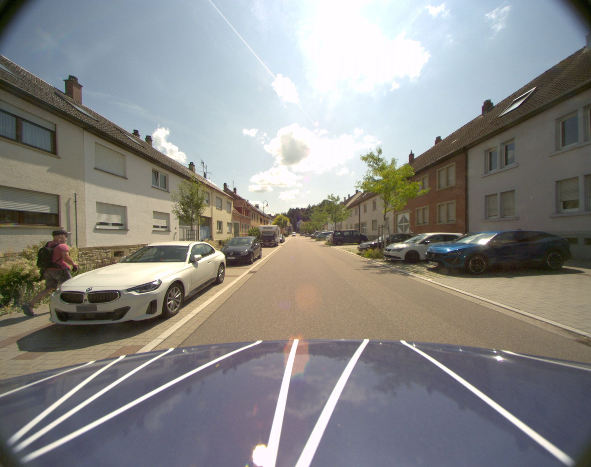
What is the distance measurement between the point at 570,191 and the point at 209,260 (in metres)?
15.4

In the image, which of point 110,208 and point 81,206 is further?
point 110,208

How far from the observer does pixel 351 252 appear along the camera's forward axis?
56.4 feet

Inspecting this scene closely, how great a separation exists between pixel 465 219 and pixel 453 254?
33.2 ft

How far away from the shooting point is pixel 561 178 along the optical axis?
9.46 metres

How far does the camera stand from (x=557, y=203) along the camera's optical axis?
9694mm

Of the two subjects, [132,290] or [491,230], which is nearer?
[132,290]

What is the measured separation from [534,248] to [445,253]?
2823mm

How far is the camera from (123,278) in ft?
12.8

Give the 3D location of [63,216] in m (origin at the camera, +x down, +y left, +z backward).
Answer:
(-0.82, 9.74, -8.69)

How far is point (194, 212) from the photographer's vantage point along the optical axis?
874cm

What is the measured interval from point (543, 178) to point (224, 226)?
27.2 m

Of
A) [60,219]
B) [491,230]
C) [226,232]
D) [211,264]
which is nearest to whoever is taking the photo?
[211,264]

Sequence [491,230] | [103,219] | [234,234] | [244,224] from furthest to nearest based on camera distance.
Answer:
[244,224]
[234,234]
[491,230]
[103,219]

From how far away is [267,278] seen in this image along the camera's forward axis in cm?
801

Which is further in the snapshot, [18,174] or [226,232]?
[226,232]

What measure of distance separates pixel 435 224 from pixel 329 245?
38.3ft

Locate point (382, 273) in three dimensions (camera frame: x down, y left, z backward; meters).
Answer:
(1.55, -3.49, -8.48)

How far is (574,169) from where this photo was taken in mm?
9000

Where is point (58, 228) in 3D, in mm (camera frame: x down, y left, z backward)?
(-291, 9784, -8526)

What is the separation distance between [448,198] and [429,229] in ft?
11.1

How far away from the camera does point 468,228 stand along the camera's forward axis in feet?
47.9

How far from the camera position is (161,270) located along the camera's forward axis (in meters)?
4.40
